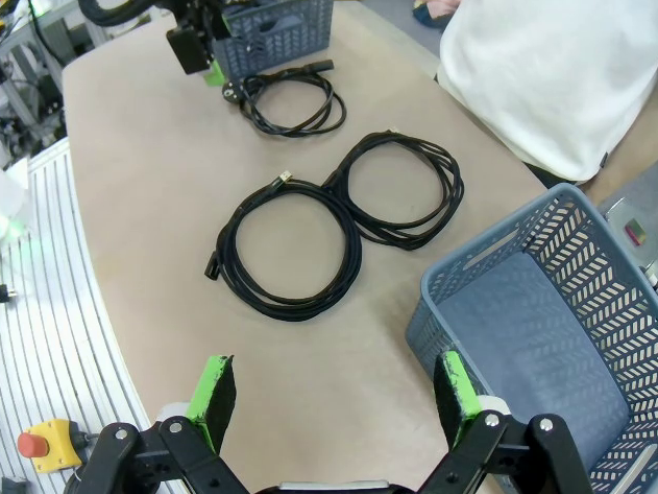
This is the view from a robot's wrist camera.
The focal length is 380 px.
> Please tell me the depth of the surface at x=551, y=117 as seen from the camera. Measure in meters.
It's about 0.445 m away.
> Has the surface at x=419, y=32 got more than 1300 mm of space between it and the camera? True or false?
true
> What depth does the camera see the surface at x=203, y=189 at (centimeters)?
Roughly 47.7 cm from the viewpoint.
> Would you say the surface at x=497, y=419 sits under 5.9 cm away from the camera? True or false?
false
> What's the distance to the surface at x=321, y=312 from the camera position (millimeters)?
Roughly 403 mm.
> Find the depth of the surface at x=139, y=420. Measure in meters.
Depth: 0.450 m.
